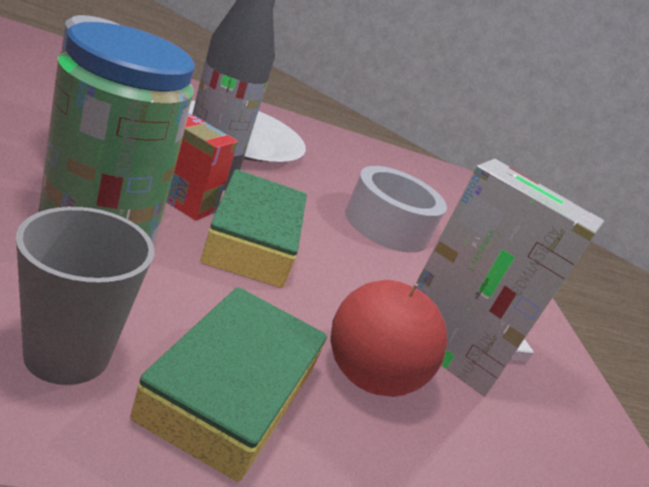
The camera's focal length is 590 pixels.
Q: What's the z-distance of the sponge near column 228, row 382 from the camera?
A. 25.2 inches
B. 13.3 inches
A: B
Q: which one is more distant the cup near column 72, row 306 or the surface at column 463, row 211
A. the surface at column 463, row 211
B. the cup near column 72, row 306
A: A
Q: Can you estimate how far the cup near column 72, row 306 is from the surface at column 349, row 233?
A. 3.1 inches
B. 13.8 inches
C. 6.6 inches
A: B
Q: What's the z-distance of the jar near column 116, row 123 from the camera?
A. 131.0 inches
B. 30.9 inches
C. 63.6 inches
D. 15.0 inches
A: D
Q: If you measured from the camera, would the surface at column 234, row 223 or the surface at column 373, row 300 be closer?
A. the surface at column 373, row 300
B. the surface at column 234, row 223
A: A
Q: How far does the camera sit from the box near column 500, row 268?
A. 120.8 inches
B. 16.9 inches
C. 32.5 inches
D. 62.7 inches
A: B
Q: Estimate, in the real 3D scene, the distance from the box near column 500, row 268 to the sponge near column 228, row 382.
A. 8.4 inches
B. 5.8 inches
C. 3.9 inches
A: A
